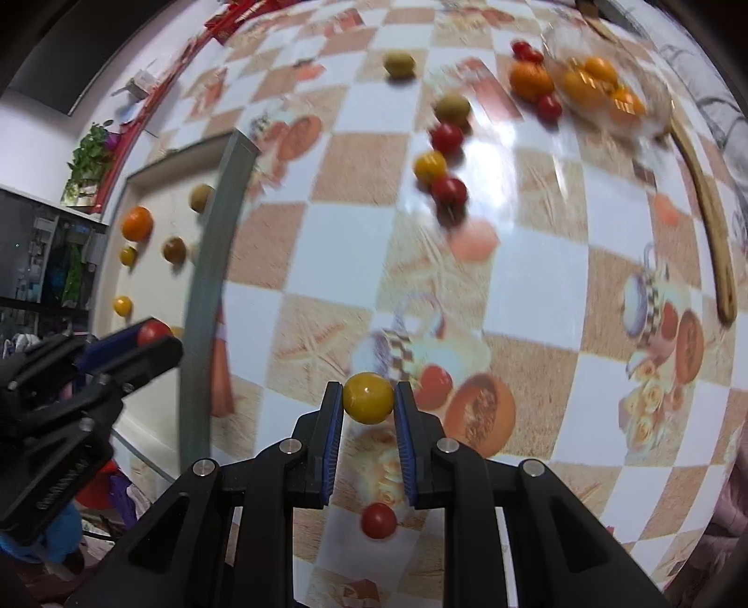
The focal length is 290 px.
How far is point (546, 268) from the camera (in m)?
0.141
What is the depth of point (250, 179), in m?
0.208
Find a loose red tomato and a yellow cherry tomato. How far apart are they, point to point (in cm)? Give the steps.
Loose red tomato: at (377, 519), depth ≈ 13.7 cm
Yellow cherry tomato: at (368, 398), depth ≈ 11.1 cm
Difference in the image plane ≈ 8.5 cm
Depth difference = 13.7 − 11.1 = 2.6 cm
Distance = √(difference in the image plane² + depth difference²) = √(8.5² + 2.6²) = 8.9 cm
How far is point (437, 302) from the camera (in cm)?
15.8
